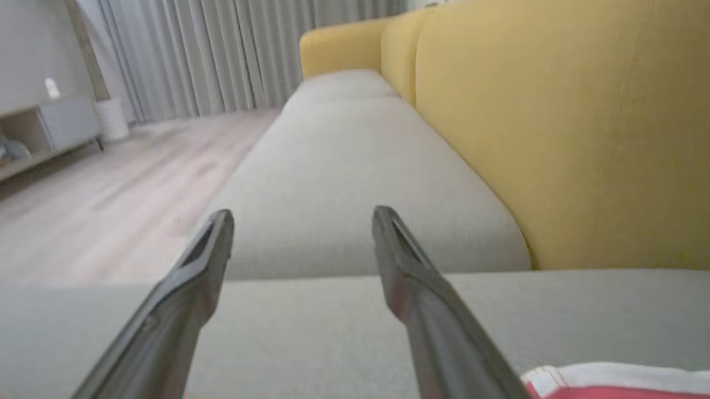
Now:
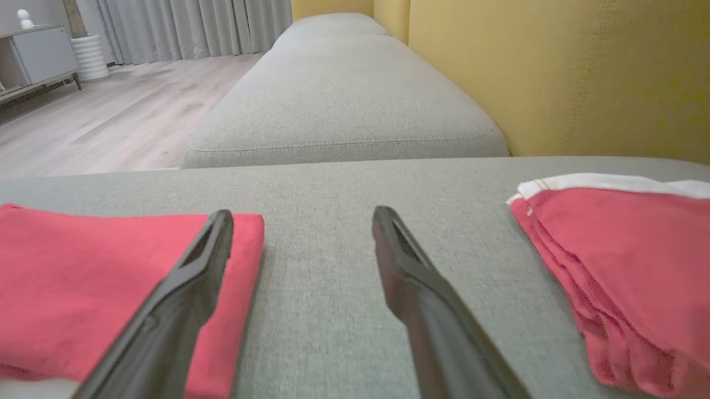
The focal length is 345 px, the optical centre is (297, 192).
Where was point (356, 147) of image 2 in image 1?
[360, 248]
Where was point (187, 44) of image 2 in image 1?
[204, 101]
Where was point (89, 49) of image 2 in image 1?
[111, 110]
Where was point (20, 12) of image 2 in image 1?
[47, 81]
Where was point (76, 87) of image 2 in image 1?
[98, 148]
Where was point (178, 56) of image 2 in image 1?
[196, 113]
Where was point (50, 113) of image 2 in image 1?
[72, 176]
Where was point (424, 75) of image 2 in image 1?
[431, 153]
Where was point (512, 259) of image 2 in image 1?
out of view
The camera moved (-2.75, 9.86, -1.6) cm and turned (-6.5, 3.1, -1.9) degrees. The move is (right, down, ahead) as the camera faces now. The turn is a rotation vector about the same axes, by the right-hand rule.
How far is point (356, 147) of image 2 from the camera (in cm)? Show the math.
Same point in image 1: (360, 248)
Lens distortion: small
Without the rotation = (360, 248) rotated by (6.5, -3.1, 1.9) degrees = (339, 210)
Shift in y = 210 - 147 = 63 px
Pixels from centre = 210 - 192 = 18 px
Depth = (focal length * move down - pixels from centre * move ahead) / shift = (345 * 9.86 - 18 * (-1.6)) / 63 = (3401.7 - (-28.8)) / 63 = 3430.5 / 63 = 54.5 cm
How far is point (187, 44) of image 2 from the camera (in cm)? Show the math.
Same point in image 1: (204, 101)
Lens distortion: small
Without the rotation = (204, 101) rotated by (6.5, -3.1, 1.9) degrees = (184, 52)
Shift in y = 52 - 44 = 8 px, too small to triangulate
Depth by eye ≈ 353.1 cm
